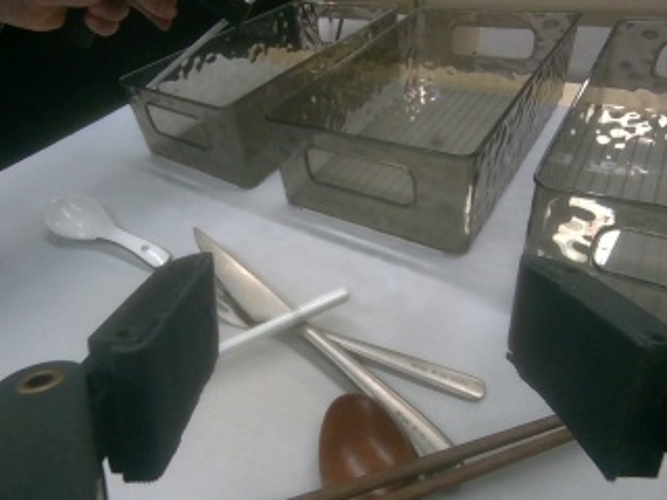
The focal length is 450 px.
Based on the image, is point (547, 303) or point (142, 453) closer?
point (142, 453)

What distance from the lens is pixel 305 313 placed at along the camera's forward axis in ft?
0.867

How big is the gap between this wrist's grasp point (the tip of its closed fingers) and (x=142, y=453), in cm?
6.2

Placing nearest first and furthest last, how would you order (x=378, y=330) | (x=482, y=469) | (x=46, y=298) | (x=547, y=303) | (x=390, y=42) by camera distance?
(x=547, y=303) < (x=482, y=469) < (x=378, y=330) < (x=46, y=298) < (x=390, y=42)

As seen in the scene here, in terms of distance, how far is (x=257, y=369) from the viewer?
256 millimetres

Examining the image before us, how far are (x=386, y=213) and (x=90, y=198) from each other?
25.2 centimetres

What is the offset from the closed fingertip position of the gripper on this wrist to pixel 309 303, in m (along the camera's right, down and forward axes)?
(-0.020, 0.025, 0.154)

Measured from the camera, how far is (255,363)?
0.850 feet

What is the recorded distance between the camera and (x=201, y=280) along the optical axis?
8.5 centimetres

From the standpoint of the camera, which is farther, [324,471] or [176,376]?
[324,471]

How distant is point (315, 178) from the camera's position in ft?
1.083

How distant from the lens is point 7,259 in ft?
1.188

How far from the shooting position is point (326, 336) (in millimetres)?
255

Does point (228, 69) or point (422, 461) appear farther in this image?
point (228, 69)

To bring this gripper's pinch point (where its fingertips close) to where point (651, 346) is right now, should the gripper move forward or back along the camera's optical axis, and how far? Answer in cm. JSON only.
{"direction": "back", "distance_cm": 4.8}

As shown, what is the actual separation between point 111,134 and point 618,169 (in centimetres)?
50.1

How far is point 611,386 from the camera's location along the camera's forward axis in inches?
2.80

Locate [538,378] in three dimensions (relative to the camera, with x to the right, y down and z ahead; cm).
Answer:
(4.1, 2.6, 9.1)

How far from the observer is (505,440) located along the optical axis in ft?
0.648

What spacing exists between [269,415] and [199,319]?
0.167 meters

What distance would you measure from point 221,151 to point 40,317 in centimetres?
18.5

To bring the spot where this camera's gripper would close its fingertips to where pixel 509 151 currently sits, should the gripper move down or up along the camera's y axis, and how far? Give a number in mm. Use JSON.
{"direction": "up", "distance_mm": 75}

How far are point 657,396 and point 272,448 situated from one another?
188 millimetres

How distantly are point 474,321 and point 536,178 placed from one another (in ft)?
0.286

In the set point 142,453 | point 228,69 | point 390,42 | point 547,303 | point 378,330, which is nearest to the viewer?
point 142,453

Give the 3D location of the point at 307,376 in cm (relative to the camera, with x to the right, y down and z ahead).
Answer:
(-1.4, 6.9, 24.9)

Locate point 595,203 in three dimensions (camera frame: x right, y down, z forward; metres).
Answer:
(0.122, -0.022, 0.213)
